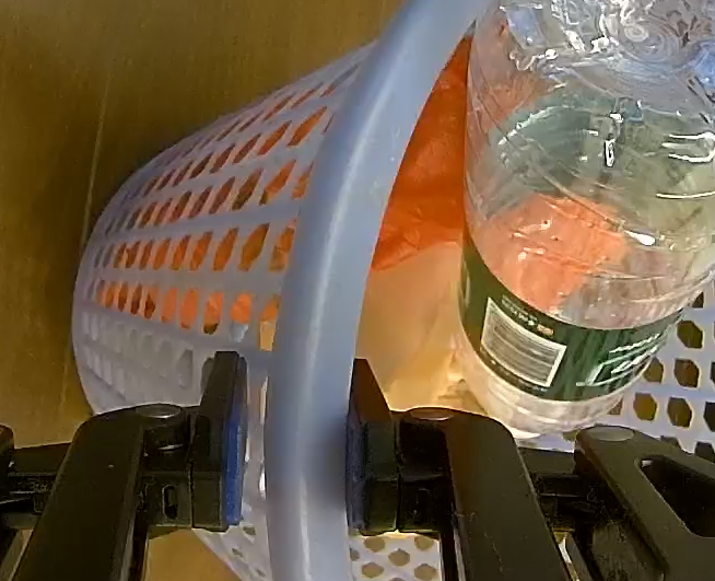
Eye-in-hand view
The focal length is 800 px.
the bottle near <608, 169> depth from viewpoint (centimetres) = 11.7
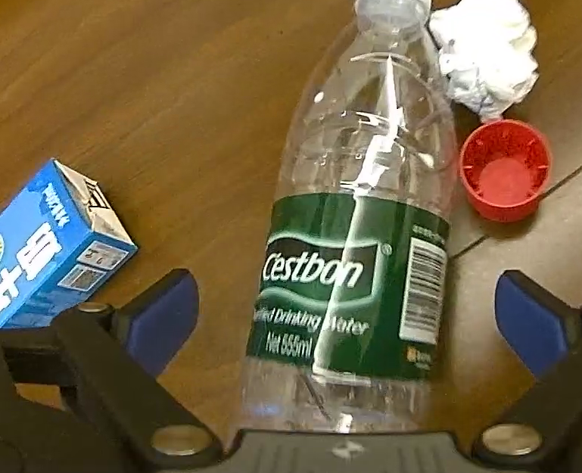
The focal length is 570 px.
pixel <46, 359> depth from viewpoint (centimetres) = 9.4
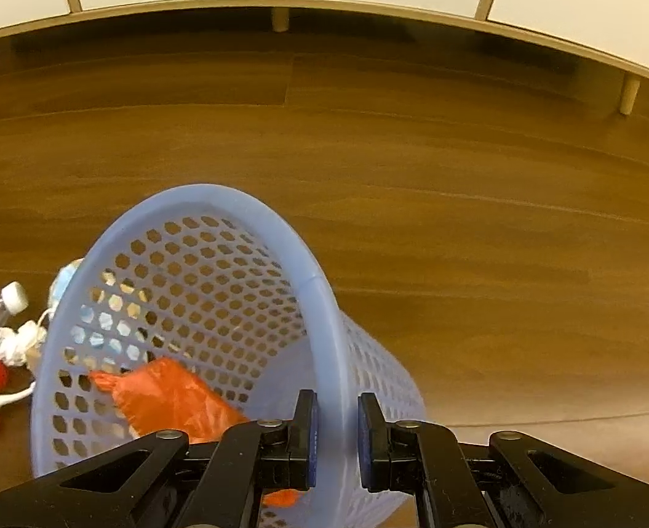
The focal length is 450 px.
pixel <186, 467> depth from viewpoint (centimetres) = 8.5
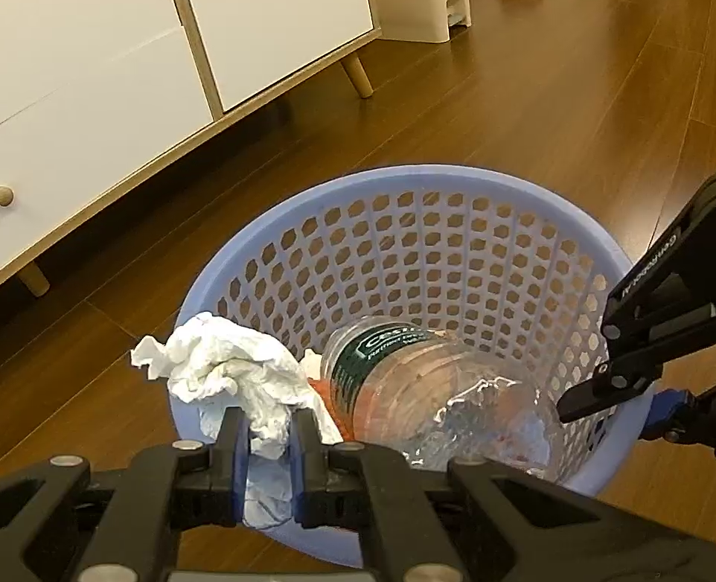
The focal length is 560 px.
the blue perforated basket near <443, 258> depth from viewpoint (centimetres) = 37.5
